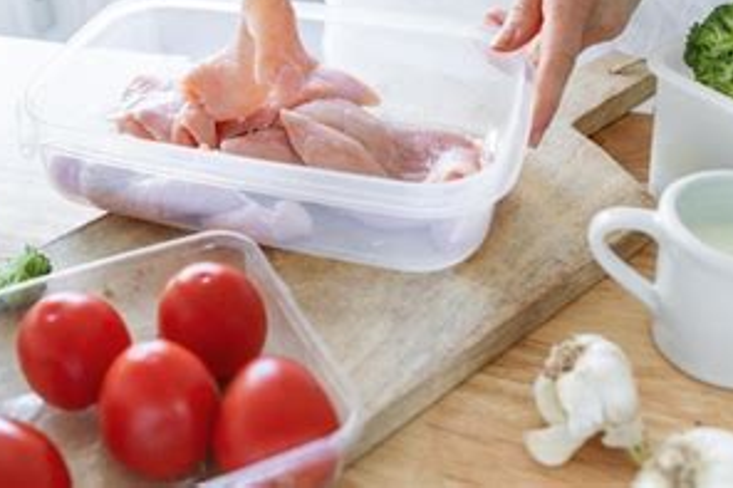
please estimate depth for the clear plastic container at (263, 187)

Roughly 36.8 inches

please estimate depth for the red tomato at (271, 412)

Roughly 31.1 inches

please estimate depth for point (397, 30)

Roughly 42.0 inches

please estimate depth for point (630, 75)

Roughly 42.1 inches

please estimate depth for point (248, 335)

Roughly 33.4 inches

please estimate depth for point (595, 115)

Roughly 41.1 inches

